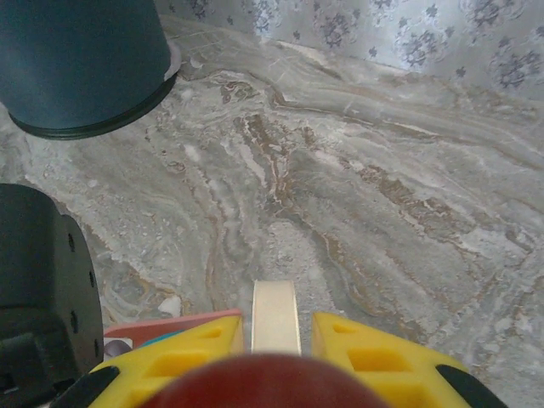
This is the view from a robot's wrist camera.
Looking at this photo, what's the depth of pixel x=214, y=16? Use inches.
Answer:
21.0
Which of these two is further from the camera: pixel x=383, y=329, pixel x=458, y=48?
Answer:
pixel x=458, y=48
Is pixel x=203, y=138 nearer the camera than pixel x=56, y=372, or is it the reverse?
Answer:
pixel x=56, y=372
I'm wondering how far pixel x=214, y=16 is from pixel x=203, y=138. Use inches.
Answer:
10.3
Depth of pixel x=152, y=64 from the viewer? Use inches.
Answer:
16.5
